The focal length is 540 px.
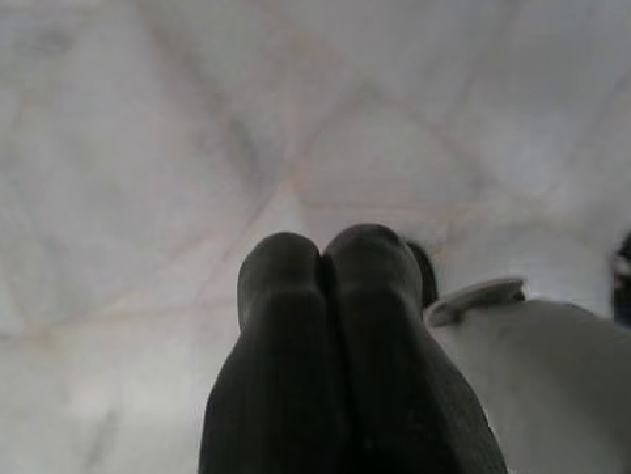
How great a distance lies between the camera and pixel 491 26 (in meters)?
0.61

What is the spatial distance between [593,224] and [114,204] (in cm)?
55.3

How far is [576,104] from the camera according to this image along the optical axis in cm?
61.6

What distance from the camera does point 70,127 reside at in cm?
63.4

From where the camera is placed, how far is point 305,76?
24.35 inches

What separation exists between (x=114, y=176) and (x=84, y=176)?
0.04m

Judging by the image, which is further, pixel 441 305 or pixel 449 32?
pixel 449 32

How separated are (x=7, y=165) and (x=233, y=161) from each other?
0.28m

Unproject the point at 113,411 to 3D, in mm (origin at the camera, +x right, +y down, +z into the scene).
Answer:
(-253, 219, 667)

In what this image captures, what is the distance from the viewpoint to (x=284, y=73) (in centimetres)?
61.8

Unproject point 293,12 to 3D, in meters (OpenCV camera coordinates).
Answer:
(-0.025, -0.253, 0.614)

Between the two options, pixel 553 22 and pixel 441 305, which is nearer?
pixel 441 305

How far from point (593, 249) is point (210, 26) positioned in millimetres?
503

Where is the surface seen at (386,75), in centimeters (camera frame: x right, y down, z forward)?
(8.0, -18.1, 61.7)

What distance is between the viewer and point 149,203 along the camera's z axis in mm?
638

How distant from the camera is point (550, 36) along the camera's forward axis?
2.005 feet

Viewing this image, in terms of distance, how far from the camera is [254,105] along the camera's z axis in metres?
0.62

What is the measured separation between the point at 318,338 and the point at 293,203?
1.866 ft

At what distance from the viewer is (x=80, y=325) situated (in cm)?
65.7
